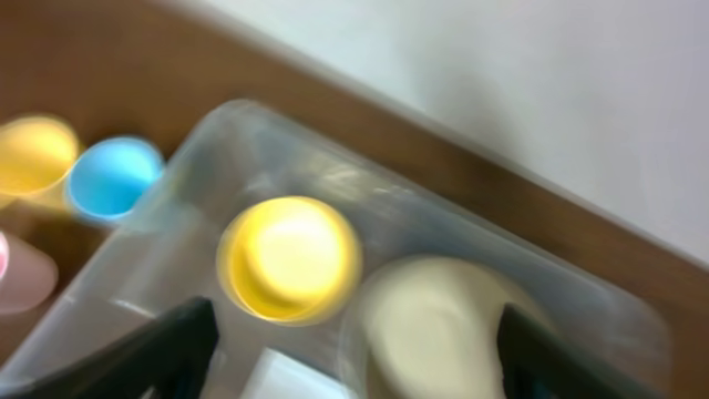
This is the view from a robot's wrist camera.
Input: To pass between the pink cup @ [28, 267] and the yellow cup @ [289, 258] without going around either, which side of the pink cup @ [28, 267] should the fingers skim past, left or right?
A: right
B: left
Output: A
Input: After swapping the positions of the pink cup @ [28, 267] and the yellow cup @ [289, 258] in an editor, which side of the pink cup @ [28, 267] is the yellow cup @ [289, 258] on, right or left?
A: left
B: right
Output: A
